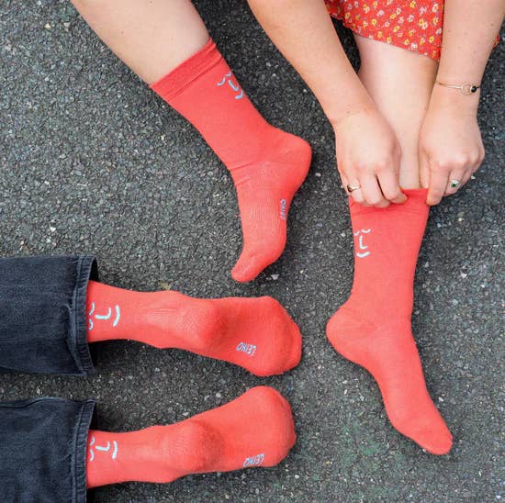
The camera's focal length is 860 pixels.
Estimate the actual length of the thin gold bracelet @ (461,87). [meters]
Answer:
0.060 m
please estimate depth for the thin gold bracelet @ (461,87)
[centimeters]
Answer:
117.4 cm
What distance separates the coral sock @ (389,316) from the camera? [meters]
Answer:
1.233 m
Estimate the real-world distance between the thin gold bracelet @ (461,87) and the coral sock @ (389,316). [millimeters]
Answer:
336 mm
